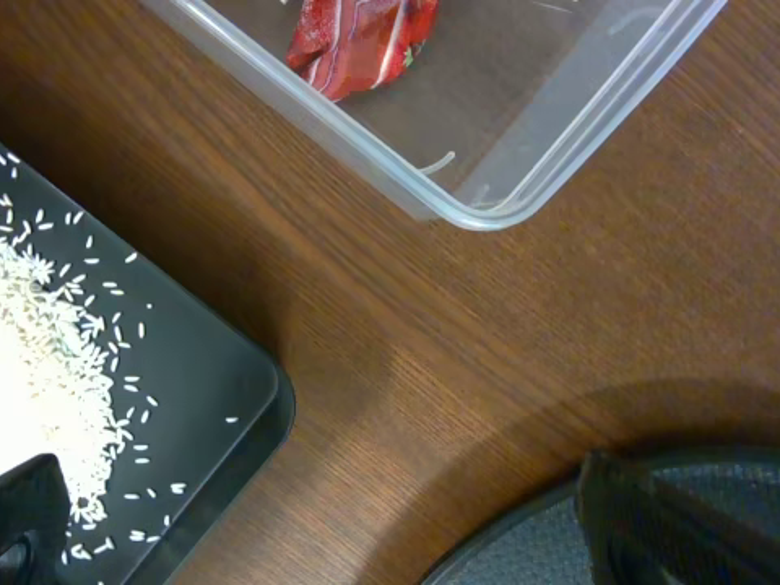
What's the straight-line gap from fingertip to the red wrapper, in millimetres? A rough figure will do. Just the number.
184
